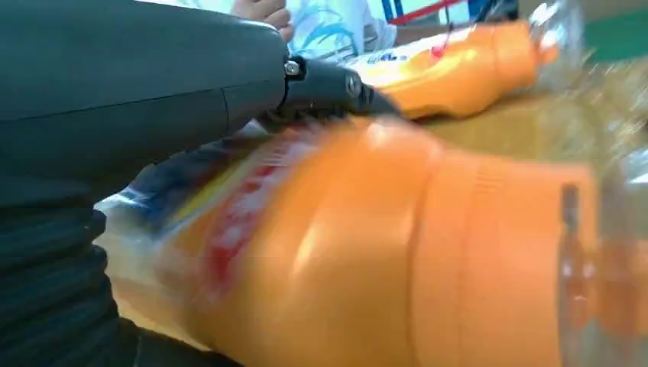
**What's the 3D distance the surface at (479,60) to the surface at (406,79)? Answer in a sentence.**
The distance from the surface at (479,60) to the surface at (406,79) is 2.6 in.

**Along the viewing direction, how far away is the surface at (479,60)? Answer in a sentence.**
The distance between the lens and the surface at (479,60) is 11.3 in.

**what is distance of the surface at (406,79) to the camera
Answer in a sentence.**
The camera is separated from the surface at (406,79) by 12.1 in.

